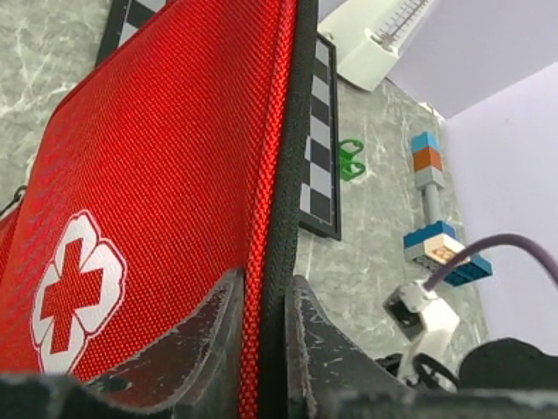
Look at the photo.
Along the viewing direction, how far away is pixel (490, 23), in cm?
84.9

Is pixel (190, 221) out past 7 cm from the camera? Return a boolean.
True

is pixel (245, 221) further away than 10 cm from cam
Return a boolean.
True

